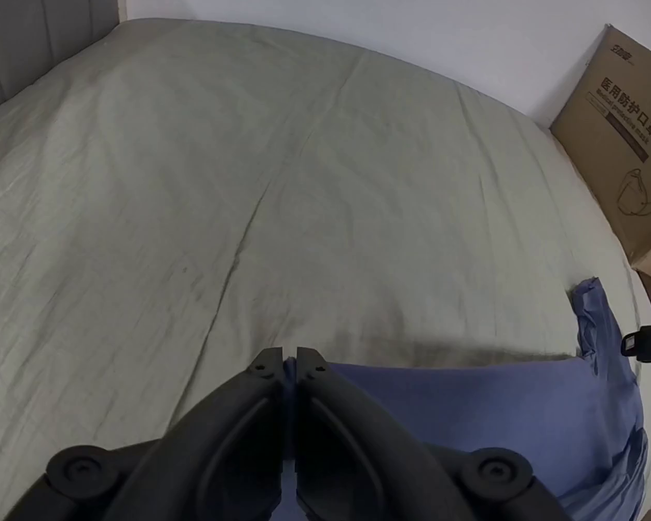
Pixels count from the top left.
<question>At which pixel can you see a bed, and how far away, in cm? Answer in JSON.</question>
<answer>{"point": [168, 174], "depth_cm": 26.9}</answer>
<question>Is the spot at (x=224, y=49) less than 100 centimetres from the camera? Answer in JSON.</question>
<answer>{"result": true}</answer>
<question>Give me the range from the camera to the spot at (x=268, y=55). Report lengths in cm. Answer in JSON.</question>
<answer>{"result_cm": 49.3}</answer>
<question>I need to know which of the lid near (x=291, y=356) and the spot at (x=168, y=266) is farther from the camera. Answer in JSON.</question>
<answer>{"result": null}</answer>
